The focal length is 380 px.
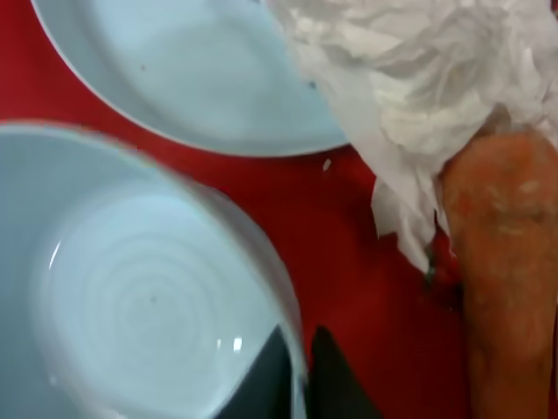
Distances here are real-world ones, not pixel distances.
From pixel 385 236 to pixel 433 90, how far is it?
61 mm

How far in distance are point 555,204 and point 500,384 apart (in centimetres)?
6.1

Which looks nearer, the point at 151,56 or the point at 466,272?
the point at 466,272

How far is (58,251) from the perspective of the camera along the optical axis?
0.376 ft

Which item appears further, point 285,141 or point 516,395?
point 285,141

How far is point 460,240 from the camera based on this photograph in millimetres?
119

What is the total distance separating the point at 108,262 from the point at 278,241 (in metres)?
0.063

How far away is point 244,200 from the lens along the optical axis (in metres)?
0.153

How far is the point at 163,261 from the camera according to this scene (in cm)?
10.8

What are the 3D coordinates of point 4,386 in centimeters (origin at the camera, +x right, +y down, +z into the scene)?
(-7.7, 5.0, 11.1)

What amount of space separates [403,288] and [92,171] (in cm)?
11.6

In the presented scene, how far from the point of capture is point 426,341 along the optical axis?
144mm

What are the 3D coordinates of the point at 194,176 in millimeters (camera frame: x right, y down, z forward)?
(-34, -13, 155)

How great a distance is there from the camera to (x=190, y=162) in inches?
6.13

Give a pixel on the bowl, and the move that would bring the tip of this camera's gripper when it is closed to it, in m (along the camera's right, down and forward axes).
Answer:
[107, 290], offset (-0.055, -0.011, 0.018)

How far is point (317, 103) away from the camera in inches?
5.97

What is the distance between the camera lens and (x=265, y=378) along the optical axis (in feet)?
0.218
